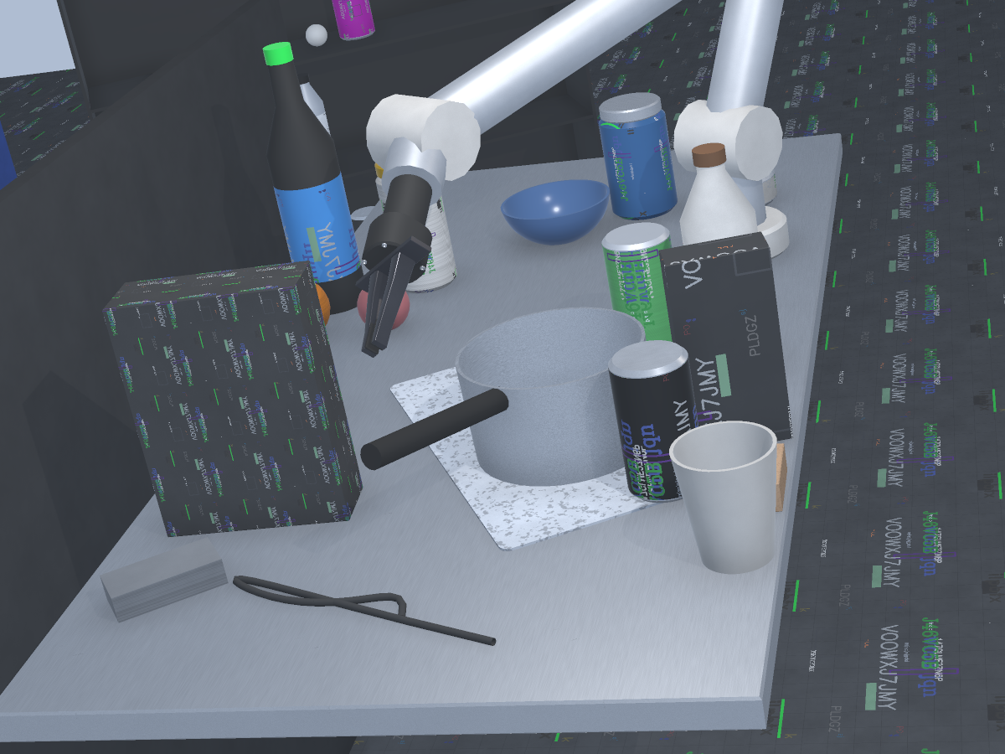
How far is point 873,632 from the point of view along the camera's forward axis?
8.161 feet

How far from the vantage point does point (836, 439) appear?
301.5 centimetres

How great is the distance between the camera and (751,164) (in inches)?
74.80

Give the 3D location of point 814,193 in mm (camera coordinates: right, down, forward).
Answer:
(364, -214, 2107)

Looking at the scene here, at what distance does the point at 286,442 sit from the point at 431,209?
527mm

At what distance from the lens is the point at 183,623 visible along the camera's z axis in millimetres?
1459

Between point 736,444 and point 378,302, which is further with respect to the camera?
point 378,302

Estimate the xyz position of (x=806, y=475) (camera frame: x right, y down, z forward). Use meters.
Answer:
(0.492, 0.159, 2.922)

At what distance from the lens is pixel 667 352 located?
1470 mm

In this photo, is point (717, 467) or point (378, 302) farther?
point (378, 302)

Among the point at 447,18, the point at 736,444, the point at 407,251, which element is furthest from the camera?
the point at 447,18

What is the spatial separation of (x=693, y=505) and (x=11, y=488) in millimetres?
666

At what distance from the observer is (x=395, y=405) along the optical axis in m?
1.774

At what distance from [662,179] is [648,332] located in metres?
0.418

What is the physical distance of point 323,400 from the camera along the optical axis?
1531 mm

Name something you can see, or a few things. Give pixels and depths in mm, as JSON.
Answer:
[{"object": "bowl", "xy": [557, 204], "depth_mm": 2166}, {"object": "bottle", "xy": [310, 187], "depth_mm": 1967}]

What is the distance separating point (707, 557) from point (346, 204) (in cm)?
77.8

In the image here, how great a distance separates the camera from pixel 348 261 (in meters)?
2.015
